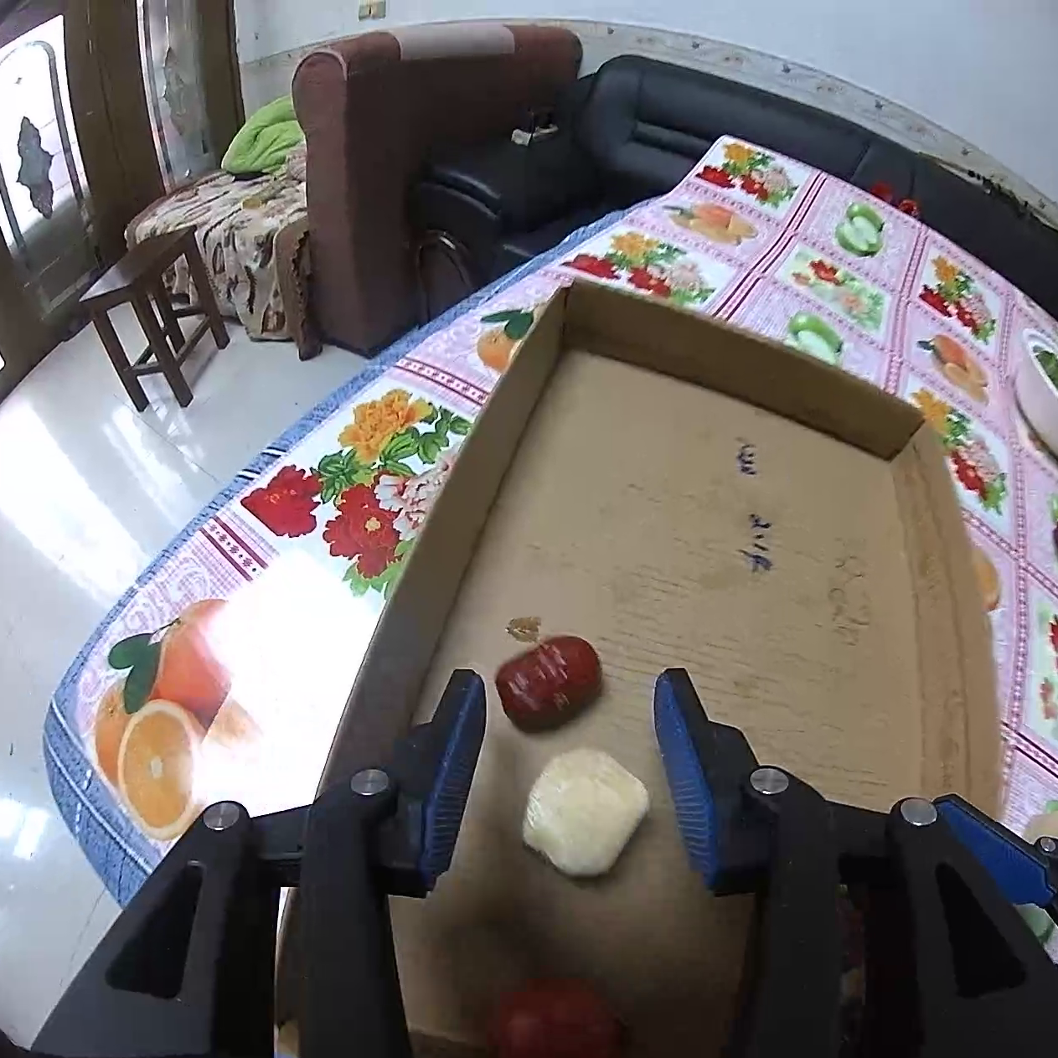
### Does a 0.07 metres opening suffice to grasp the wrinkled red date across its width?
a. No
b. Yes
b.

### Depth check: which is nearer the camera, the cardboard tray or the wrinkled red date?
a. the wrinkled red date
b. the cardboard tray
a.

